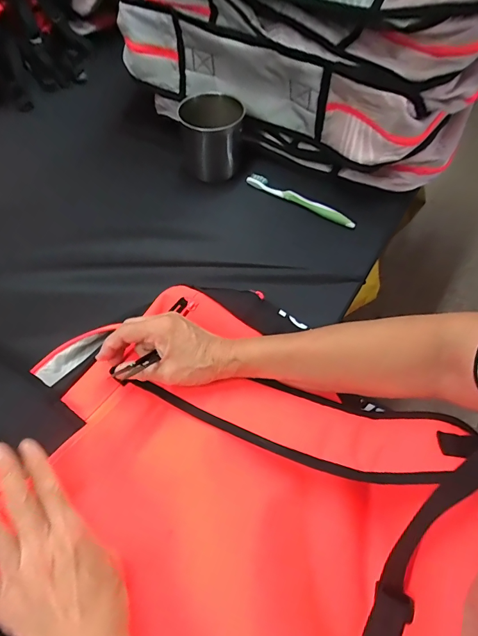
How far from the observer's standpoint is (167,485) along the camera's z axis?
13.95 inches

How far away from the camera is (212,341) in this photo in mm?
391

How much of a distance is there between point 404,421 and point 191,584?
0.825 ft

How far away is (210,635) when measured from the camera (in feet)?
0.944

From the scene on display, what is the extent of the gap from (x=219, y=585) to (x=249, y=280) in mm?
352

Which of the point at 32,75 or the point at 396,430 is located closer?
the point at 396,430

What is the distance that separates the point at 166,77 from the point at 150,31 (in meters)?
0.063

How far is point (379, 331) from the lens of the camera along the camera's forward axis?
365mm

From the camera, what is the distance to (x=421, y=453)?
351 mm

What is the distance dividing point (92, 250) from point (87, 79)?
463mm

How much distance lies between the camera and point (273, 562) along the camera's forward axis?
0.333 meters

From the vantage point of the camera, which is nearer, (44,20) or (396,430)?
(396,430)

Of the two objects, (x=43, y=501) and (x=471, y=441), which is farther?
(x=471, y=441)

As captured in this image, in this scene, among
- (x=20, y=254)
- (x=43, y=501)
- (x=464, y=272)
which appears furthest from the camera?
(x=464, y=272)

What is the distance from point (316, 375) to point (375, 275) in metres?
0.484

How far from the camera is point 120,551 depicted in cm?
31.2

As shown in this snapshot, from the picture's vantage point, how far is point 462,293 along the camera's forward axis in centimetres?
149.0

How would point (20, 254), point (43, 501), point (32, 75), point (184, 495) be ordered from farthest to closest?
point (32, 75) > point (20, 254) > point (184, 495) > point (43, 501)

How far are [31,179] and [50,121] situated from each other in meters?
0.147

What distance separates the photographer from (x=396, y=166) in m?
0.594

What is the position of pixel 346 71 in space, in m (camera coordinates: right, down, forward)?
(0.141, -0.325, 0.535)

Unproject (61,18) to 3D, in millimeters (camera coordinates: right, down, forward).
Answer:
(-388, -646, 844)

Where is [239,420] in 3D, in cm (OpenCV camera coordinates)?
(0.0, 10.5, 37.6)
